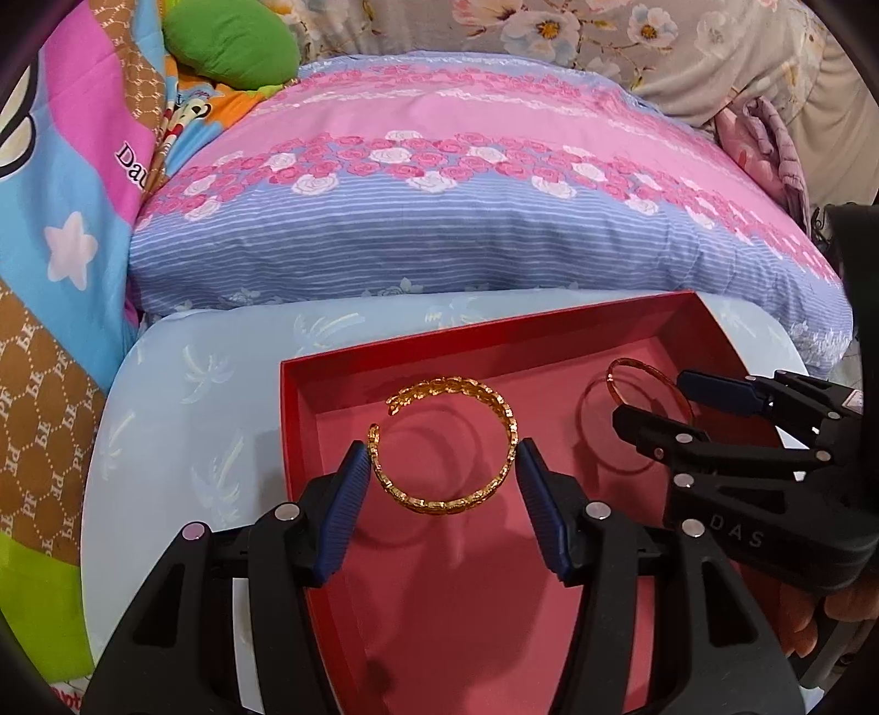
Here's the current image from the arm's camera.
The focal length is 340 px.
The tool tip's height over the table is 3.2 cm.
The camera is 15.9 cm above the table.
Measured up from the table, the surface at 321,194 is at 4.0 cm.
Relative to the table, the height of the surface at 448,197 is 3.6 cm.
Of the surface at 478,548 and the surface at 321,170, the surface at 478,548 is lower.
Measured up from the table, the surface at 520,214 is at 3.1 cm.
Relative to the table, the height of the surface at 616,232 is 2.6 cm.
